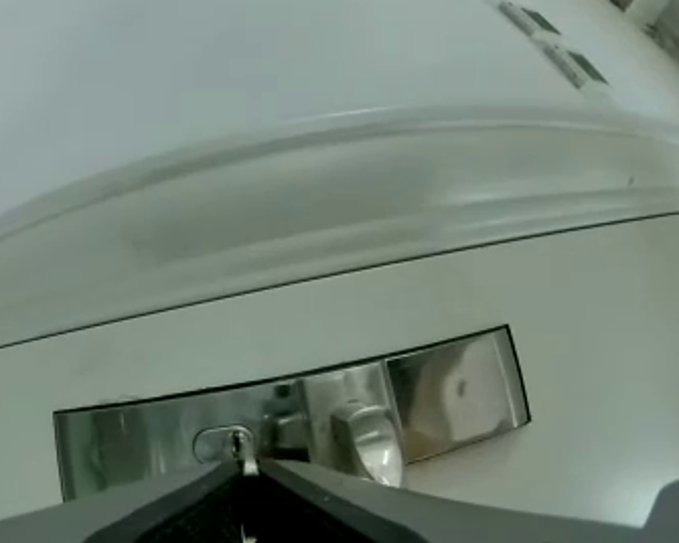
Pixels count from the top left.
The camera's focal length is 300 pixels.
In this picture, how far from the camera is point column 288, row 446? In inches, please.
6.3 inches
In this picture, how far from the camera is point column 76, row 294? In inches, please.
6.4 inches
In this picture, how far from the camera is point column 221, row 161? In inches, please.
7.7 inches
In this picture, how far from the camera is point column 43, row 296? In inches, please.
6.1 inches
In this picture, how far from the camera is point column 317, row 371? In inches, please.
7.0 inches
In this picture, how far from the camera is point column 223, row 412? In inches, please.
6.2 inches
